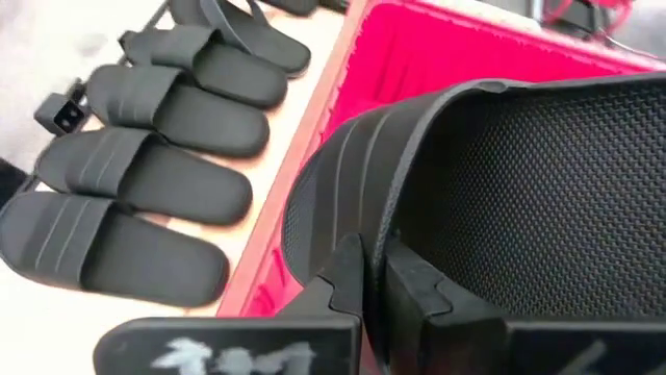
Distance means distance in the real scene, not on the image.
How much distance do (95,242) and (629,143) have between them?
52.3 cm

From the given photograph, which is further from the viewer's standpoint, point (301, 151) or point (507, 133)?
point (301, 151)

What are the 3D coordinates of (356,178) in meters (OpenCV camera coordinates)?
(0.008, -0.003, 0.114)

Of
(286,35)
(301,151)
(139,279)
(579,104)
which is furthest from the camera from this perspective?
(286,35)

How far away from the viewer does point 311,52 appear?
65.8cm

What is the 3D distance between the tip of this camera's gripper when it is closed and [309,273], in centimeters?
4.8

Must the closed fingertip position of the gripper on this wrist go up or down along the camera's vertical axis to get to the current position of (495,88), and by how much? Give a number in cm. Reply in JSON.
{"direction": "up", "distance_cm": 5.4}

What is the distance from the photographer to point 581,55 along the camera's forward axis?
0.47 meters

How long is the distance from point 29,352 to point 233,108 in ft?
1.31

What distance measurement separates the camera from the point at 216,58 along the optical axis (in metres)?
0.57

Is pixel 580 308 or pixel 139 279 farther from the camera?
pixel 139 279

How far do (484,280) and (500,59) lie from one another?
1.456 ft

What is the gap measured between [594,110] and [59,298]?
0.55 meters

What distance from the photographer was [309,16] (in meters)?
0.69

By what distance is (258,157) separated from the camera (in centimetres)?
54.1

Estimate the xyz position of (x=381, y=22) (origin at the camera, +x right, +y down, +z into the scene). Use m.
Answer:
(0.069, -0.242, 0.484)

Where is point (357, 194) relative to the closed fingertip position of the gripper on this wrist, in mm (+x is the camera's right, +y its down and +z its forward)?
(-3, -17, 2)

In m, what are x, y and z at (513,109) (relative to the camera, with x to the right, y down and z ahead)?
(0.077, -0.034, 0.143)

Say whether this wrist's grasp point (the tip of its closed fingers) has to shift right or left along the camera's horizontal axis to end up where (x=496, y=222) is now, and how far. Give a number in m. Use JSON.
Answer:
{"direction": "right", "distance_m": 0.063}

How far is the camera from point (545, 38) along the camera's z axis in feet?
1.53

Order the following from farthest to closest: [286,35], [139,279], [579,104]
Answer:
[286,35] → [139,279] → [579,104]

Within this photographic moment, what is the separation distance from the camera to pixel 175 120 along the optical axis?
509 millimetres

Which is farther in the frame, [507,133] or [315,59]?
[315,59]

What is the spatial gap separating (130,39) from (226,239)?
378 mm

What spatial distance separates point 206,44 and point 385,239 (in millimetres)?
593

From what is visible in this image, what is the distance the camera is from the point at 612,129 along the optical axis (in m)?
0.13

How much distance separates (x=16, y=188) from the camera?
1.577 feet
